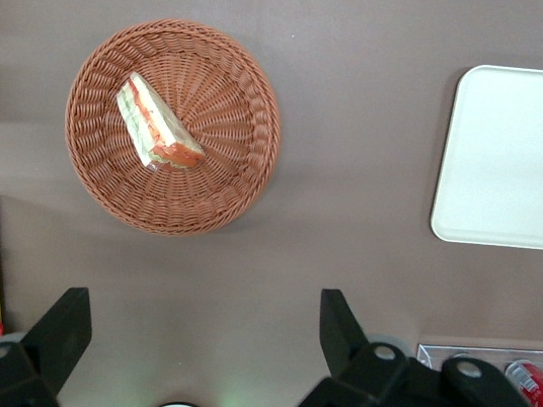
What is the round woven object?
a wicker basket
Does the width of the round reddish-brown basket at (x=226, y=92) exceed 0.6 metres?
No
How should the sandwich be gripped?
gently, without squashing it
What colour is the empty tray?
white
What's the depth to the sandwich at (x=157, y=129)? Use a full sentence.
The distance between the lens and the sandwich at (x=157, y=129) is 0.472 metres.
